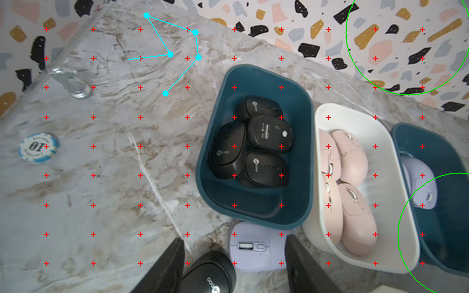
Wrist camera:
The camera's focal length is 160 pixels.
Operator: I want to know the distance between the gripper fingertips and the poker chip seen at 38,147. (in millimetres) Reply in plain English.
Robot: Straight-line range from the fingertips to the poker chip seen at 38,147: 308 millimetres.
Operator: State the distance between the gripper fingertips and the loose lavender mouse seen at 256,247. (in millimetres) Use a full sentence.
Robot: Distance from the claw tips to the loose lavender mouse seen at 256,247 is estimated at 144 millimetres.
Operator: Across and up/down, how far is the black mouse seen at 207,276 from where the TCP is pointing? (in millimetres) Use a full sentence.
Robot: To face the black mouse seen at 207,276 head-on, the hand should translate 29 millimetres left and 127 millimetres down.
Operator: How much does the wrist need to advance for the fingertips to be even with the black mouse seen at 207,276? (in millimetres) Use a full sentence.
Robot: The approach-axis offset between the TCP and the black mouse seen at 207,276 is 52 millimetres.
